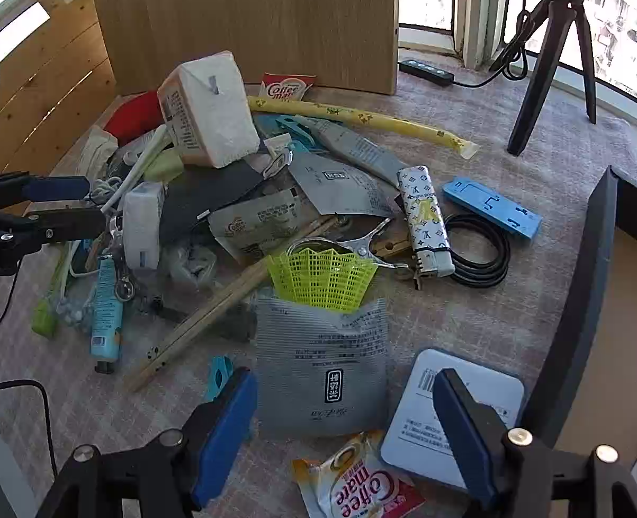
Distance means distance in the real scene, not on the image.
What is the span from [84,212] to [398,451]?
8.44 inches

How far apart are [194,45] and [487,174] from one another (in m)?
0.416

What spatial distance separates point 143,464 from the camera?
59 millimetres

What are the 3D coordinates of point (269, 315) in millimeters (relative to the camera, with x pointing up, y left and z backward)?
(-26, 23, -150)

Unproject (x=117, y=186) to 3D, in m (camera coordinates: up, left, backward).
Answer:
(0.079, 0.212, -0.292)

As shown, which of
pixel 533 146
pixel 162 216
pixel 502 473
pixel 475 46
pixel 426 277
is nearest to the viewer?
pixel 502 473

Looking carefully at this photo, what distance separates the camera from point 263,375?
147mm

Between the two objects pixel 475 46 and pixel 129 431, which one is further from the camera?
pixel 475 46

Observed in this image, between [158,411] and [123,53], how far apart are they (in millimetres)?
589

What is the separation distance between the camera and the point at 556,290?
18.0cm

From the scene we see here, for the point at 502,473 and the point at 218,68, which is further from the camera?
the point at 218,68

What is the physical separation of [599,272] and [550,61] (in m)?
0.186

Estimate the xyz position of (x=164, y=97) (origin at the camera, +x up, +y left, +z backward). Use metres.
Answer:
(0.144, 0.137, -0.240)

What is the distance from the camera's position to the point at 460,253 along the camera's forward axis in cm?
21.0

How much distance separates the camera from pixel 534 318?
0.175 m

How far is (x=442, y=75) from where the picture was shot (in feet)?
1.001

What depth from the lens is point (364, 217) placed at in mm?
216

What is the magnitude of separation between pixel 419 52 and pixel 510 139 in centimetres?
21.0

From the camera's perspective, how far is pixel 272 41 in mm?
323

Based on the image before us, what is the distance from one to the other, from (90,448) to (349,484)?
13.1cm

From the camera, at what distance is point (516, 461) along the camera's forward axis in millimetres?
57

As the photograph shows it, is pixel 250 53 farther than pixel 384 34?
Yes

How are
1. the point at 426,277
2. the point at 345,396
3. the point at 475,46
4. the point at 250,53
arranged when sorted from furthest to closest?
the point at 250,53 → the point at 475,46 → the point at 426,277 → the point at 345,396
